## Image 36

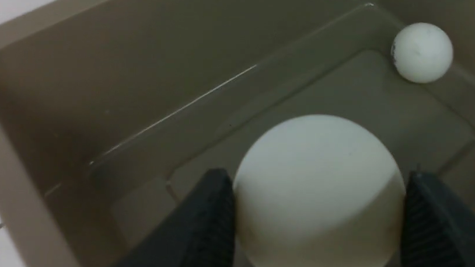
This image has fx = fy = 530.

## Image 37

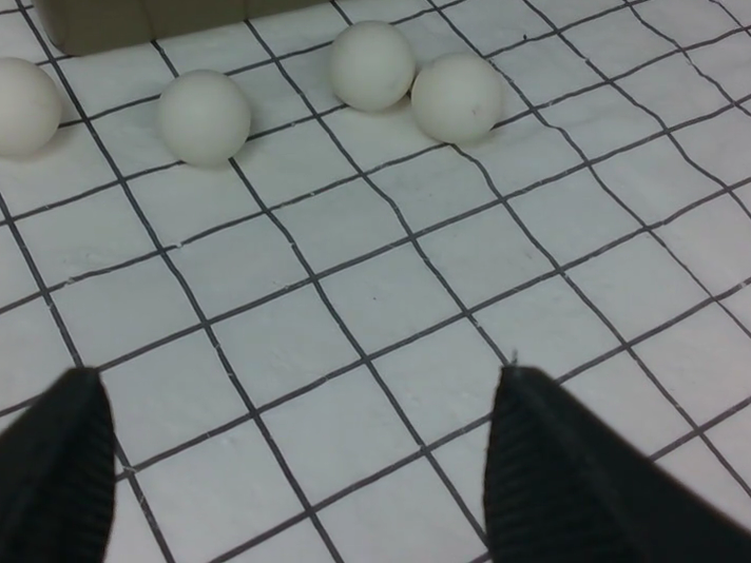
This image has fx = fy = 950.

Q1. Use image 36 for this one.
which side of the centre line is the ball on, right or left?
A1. right

